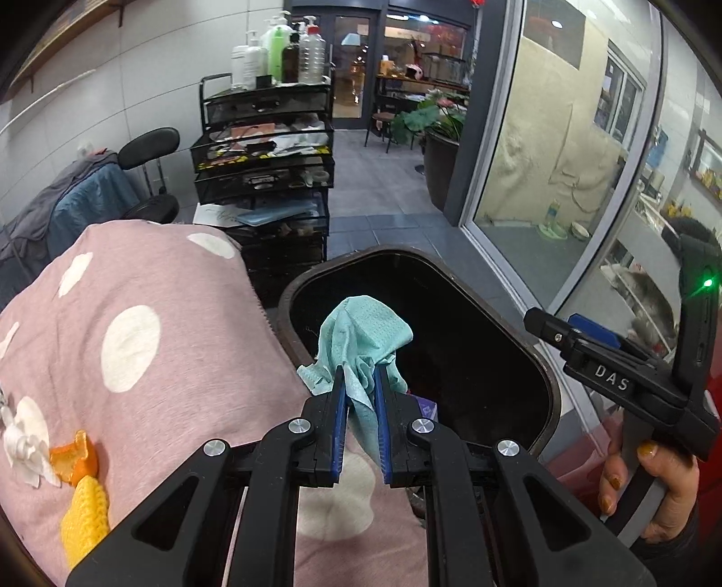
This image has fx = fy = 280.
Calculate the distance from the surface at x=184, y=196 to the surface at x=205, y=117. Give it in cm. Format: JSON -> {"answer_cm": 66.0}
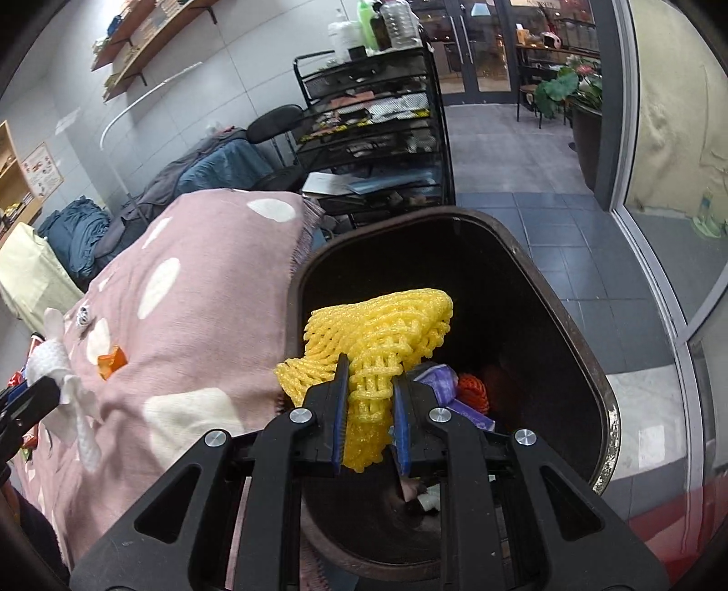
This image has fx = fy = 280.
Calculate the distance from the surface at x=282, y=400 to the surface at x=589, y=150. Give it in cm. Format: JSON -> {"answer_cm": 195.9}
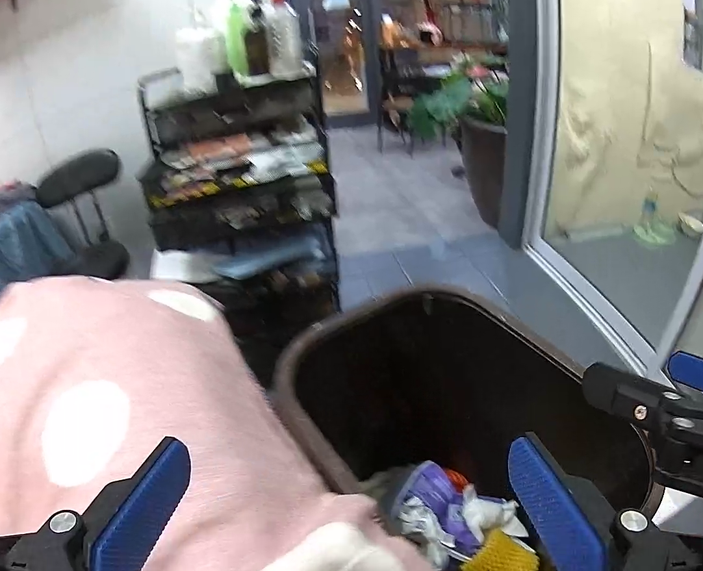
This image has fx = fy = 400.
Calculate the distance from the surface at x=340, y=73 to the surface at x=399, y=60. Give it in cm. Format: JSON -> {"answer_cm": 65.0}
